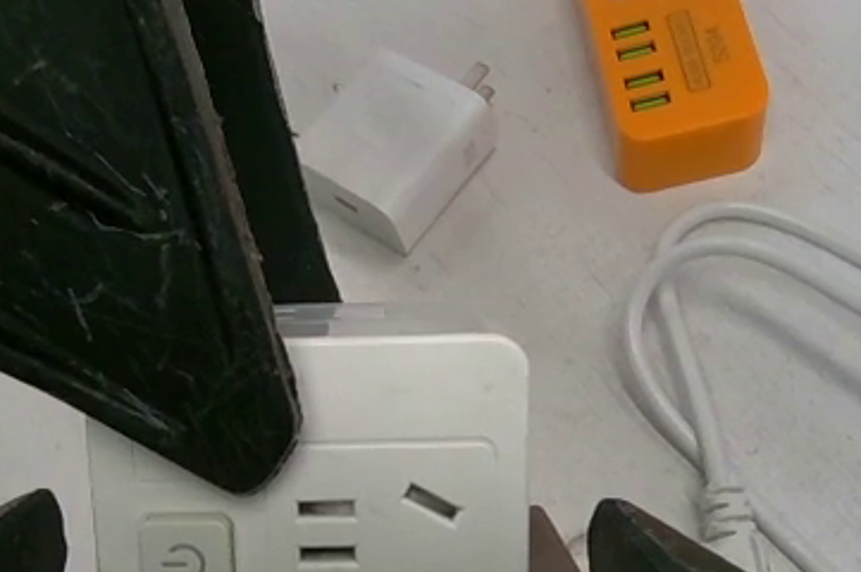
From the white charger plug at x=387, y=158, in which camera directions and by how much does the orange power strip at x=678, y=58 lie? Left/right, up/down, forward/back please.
9.7 cm right / 2.9 cm up / 1.7 cm back

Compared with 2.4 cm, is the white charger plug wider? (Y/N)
Y

